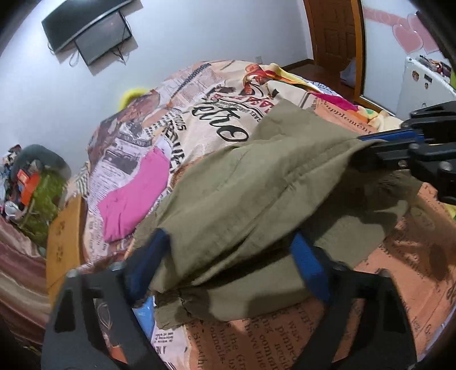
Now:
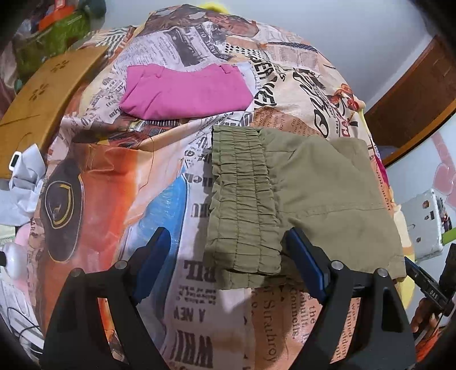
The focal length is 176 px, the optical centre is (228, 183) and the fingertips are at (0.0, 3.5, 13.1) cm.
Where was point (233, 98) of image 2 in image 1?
[159, 181]
